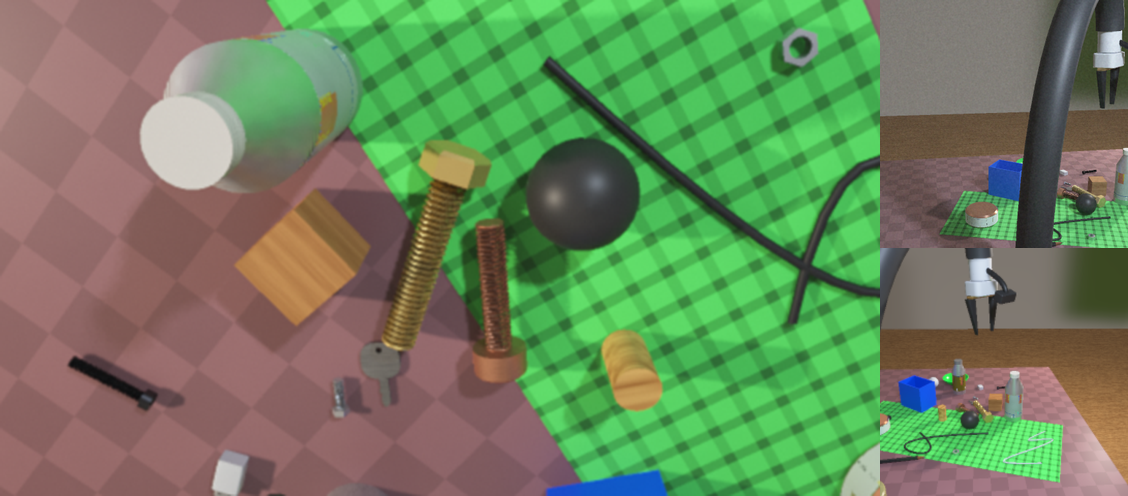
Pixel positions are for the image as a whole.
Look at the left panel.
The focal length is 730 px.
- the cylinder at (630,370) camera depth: 37cm
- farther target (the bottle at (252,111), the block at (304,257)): The block
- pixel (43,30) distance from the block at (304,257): 18cm
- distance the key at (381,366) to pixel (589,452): 14cm
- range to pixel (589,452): 45cm
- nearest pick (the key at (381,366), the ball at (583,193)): The ball
